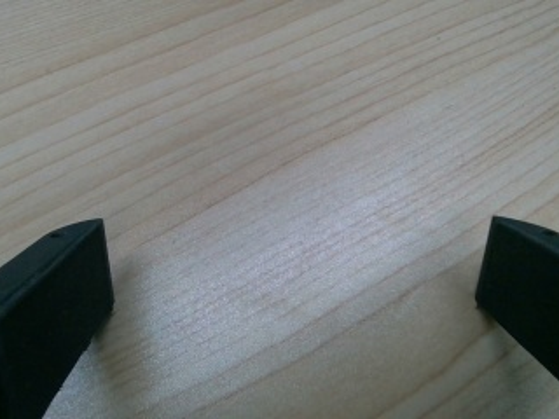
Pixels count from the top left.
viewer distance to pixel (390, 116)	162 millimetres.
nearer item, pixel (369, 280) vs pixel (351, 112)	Pixel (369, 280).
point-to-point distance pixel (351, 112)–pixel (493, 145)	58 millimetres.
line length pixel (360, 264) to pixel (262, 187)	44 millimetres.
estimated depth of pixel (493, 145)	158 millimetres.
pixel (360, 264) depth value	131 millimetres.
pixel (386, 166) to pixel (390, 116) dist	26 millimetres.
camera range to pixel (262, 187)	142 millimetres.
